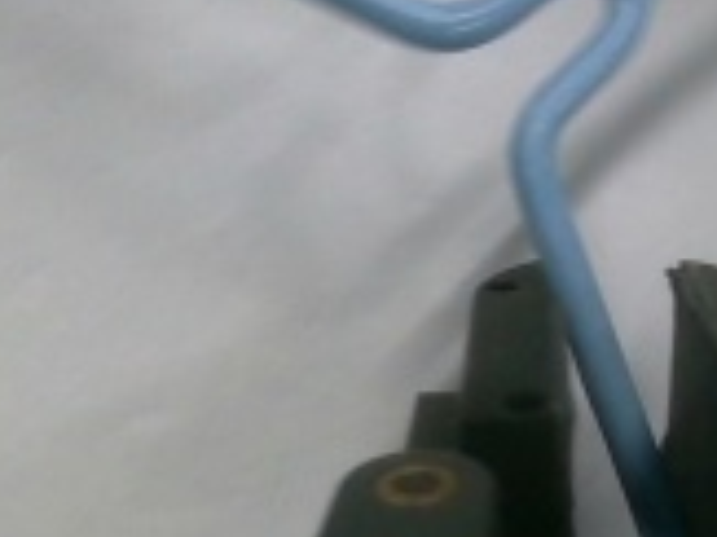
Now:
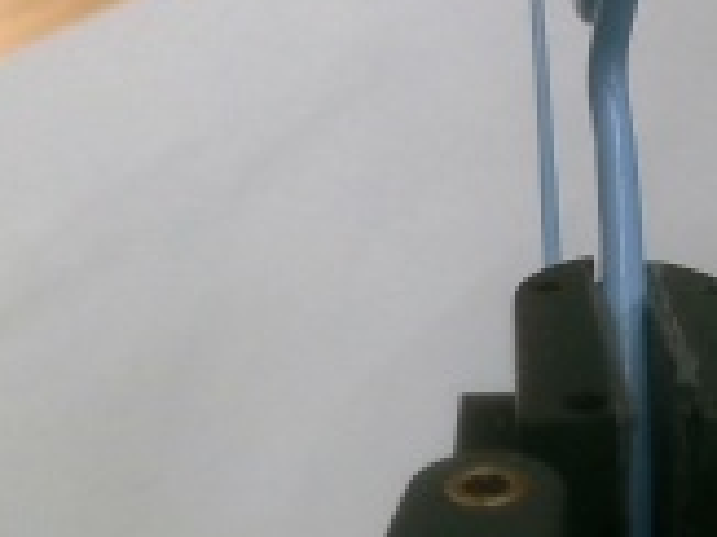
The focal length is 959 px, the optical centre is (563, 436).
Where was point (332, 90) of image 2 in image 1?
out of view
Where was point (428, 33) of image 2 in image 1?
out of view
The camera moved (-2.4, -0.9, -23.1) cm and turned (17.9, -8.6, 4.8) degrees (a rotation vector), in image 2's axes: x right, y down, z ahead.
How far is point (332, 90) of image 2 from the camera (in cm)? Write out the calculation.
Same point in image 1: out of view, so can't triangulate
Estimated depth ~ 40.3 cm
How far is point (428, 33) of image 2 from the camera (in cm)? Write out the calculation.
Same point in image 1: out of view, so can't triangulate
Estimated depth ~ 43.1 cm
